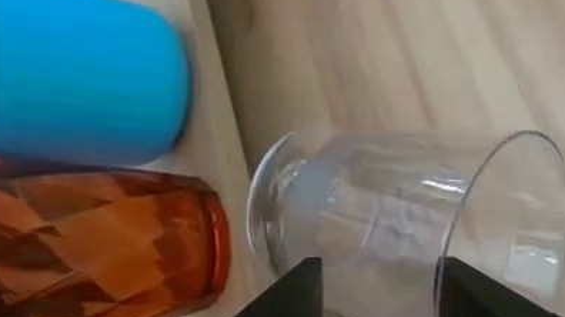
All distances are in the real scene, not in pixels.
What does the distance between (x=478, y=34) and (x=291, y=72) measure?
0.110m

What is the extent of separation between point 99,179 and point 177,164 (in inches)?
2.33

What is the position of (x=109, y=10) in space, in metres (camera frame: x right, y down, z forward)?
(-0.077, -0.066, 0.228)

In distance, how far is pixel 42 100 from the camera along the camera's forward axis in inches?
7.84

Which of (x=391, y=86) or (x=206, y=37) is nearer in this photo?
(x=391, y=86)

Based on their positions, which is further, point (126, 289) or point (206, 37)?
point (206, 37)

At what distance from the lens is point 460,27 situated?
0.178 metres

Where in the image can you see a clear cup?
(411,244)

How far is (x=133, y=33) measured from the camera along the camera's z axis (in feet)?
0.752

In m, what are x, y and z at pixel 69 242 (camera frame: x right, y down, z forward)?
(-0.074, 0.030, 0.172)

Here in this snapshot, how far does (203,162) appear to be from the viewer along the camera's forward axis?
0.771 feet

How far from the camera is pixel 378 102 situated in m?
0.208

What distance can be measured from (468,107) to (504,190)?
0.132 ft

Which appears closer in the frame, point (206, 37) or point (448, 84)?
point (448, 84)

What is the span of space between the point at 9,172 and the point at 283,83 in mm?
138

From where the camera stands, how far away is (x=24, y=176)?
0.583 ft

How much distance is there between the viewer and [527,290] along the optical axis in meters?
0.139

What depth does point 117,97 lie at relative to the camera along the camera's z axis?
219 millimetres
